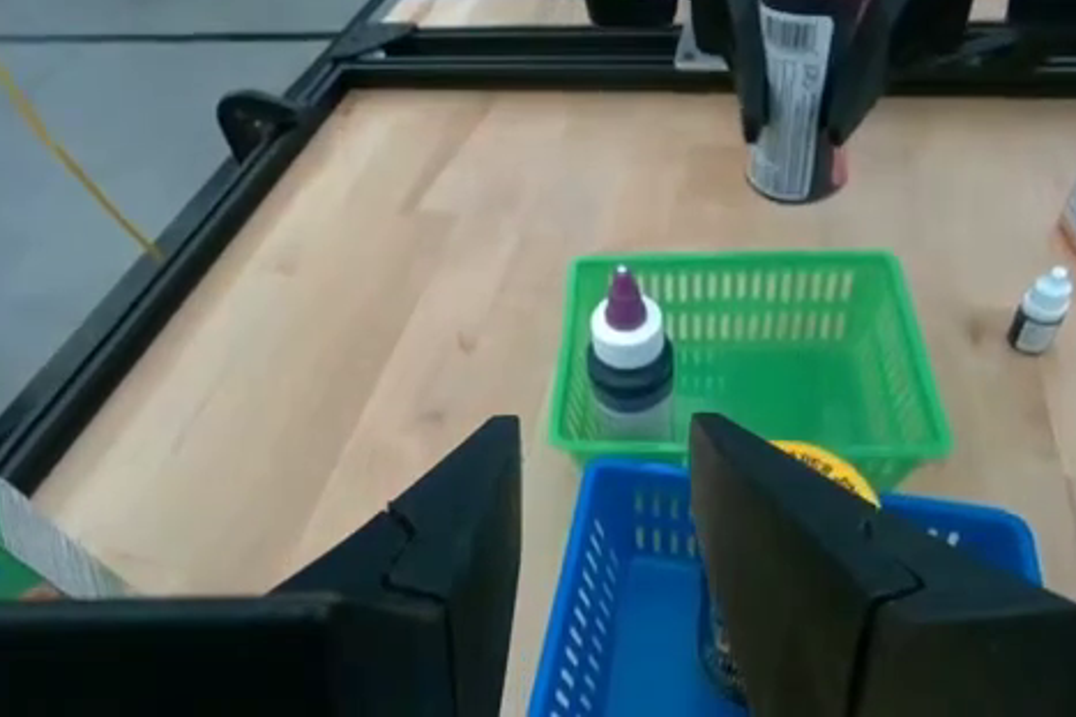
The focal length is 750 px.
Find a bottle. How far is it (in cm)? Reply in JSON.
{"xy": [1040, 314], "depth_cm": 34.2}
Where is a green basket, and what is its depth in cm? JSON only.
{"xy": [793, 328], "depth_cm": 37.0}
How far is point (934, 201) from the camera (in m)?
0.440
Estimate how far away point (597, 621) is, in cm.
27.6
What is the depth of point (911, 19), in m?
0.235
